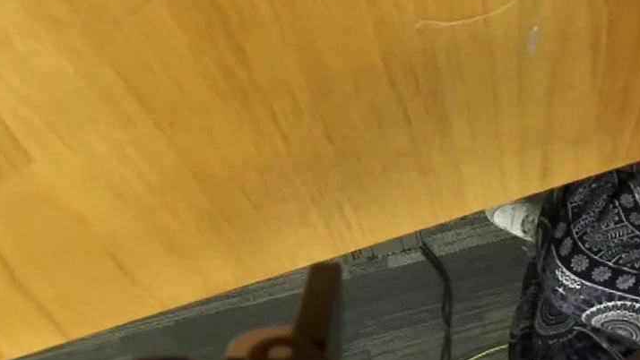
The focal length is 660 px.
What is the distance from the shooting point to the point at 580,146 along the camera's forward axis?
0.974ft

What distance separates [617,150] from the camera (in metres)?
0.301

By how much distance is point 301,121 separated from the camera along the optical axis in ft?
0.911

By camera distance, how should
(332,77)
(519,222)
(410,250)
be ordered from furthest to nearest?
(410,250) → (519,222) → (332,77)

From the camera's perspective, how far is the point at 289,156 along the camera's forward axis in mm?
288

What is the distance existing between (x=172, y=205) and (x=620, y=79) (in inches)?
8.07

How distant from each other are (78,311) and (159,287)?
0.041 metres

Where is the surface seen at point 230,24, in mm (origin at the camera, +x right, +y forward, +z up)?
(-32, 251, 58)

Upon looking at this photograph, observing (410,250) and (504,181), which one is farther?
(410,250)

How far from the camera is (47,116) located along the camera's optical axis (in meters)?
0.267

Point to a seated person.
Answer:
(627,300)

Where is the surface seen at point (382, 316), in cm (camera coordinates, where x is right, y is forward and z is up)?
(16.0, 166.3, -34.9)

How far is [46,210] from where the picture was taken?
0.293 meters

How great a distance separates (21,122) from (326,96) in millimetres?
117

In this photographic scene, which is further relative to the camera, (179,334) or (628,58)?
(179,334)

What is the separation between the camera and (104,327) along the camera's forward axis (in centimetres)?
33.9

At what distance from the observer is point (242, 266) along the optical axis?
0.322 meters

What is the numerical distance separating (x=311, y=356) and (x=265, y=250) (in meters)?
0.204
